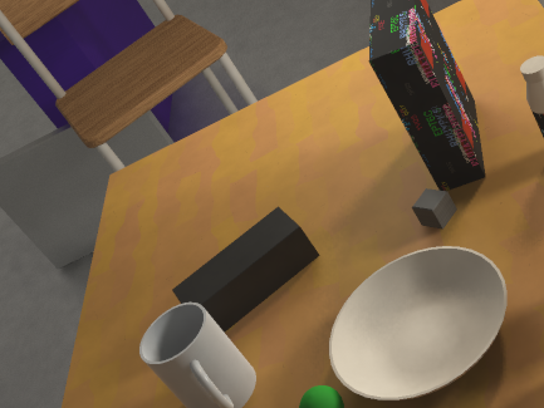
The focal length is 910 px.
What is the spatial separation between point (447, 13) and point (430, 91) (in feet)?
1.47

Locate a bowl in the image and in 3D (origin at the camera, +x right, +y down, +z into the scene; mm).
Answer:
[417, 323], at (147, 121, 915)

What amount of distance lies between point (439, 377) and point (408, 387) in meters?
0.03

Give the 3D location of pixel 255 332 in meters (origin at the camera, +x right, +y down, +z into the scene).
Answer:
(-0.018, 0.145, 1.044)

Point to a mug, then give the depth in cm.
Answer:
(197, 363), 91.2 cm

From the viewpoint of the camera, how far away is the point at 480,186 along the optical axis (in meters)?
1.03

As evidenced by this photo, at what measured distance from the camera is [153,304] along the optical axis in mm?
1190

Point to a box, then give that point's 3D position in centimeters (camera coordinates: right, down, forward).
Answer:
(425, 84), at (16.4, -12.8, 96.2)

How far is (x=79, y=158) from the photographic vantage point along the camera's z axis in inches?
104.00

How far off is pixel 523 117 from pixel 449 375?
1.263 ft

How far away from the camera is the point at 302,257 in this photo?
3.532 feet

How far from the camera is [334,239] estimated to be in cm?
109.5

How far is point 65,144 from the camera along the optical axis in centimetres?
261.4

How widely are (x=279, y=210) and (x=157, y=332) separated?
0.22 metres

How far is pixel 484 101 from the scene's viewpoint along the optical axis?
1146 millimetres

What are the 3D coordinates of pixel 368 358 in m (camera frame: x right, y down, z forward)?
(0.096, 0.154, 0.907)

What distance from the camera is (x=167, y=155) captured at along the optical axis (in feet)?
4.88
